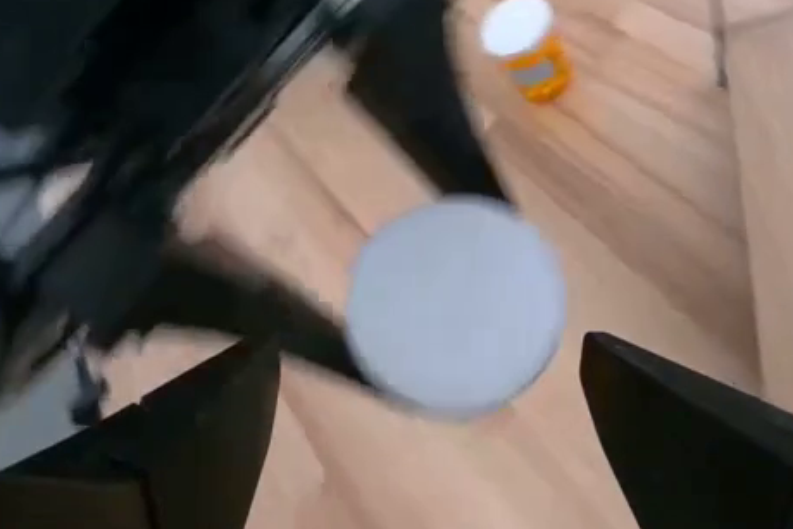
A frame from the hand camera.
Relative to the claw's center line in the wrist camera, how far up or down is the orange medicine bottle?
2.4 inches up.
Quick one: depth of the orange medicine bottle?
The camera is 13.7 inches from the orange medicine bottle.
Tell me how far the end effector's fingertips are from the white cap located at x=454, y=307.
Approximately 0.4 inches.
